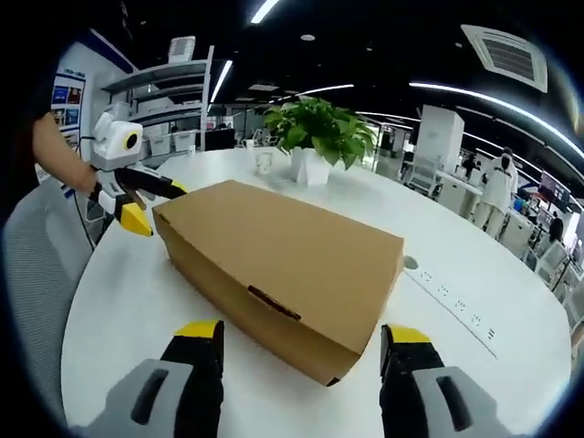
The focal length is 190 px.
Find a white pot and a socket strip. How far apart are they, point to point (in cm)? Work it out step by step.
White pot: at (311, 169), depth ≈ 61.8 cm
Socket strip: at (454, 303), depth ≈ 22.7 cm
Gap in the image plane ≈ 39.7 cm
Depth gap = 61.8 − 22.7 = 39.1 cm
Distance = √(gap in the image plane² + depth gap²) = √(39.7² + 39.1²) = 55.7 cm
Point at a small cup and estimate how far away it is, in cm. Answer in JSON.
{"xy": [262, 159], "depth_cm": 69.4}
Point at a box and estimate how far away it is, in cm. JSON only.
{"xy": [298, 274], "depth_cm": 13.2}
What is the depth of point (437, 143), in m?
3.694
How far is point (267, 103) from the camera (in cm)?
556.8
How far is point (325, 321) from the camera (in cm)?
10.4
